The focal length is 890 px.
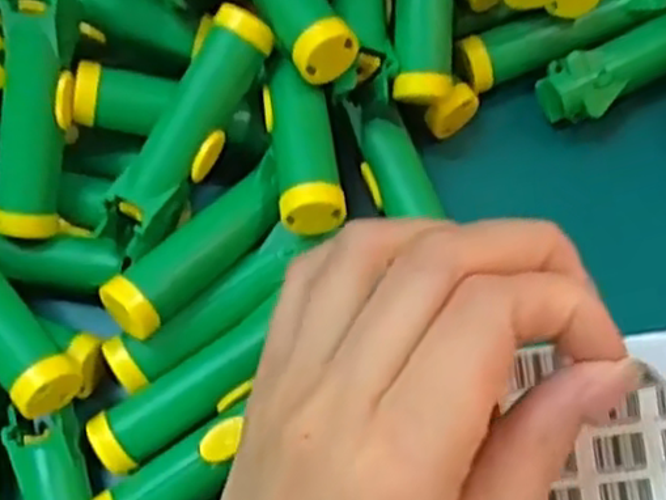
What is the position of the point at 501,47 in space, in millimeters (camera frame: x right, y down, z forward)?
(59, -70, 304)

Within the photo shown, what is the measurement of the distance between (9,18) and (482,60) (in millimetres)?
149

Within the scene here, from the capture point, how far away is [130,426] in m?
0.266

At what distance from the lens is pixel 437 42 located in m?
0.284

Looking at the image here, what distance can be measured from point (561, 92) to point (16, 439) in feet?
0.656

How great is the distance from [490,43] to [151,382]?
159 mm

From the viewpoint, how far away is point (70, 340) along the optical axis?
0.275 meters

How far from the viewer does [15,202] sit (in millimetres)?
279

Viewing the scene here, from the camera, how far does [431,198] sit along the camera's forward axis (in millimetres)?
289

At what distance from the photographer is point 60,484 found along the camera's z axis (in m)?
0.261

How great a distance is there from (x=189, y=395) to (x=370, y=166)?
9.3cm

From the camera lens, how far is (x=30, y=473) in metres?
0.261

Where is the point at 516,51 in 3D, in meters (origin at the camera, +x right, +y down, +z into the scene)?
(0.064, -0.068, 0.303)

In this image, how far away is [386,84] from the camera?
28.4cm

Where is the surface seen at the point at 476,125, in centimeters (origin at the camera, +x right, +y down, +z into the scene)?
(5.1, -4.4, 30.9)

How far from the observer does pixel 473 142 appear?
31.0 cm
